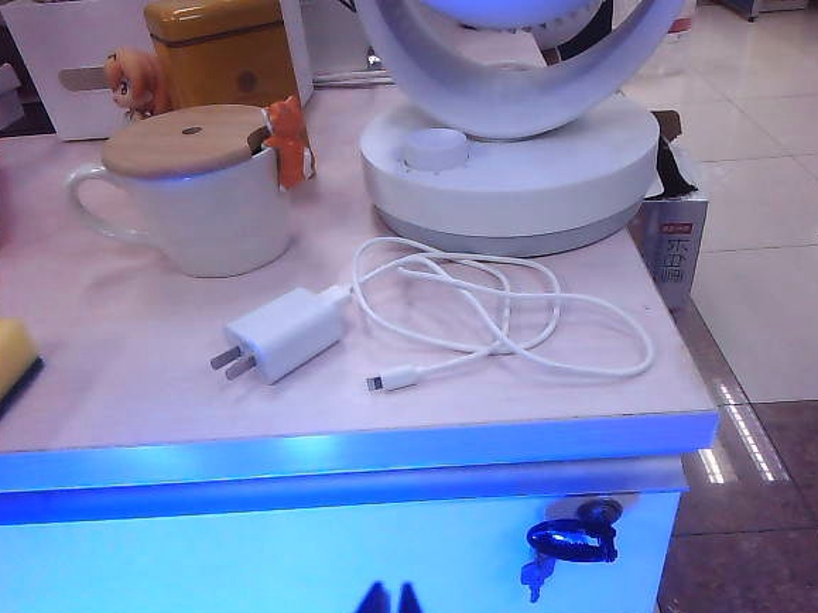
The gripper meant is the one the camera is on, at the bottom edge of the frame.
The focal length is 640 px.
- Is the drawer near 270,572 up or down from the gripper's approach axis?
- down
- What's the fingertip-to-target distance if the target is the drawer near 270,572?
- 30.5 cm
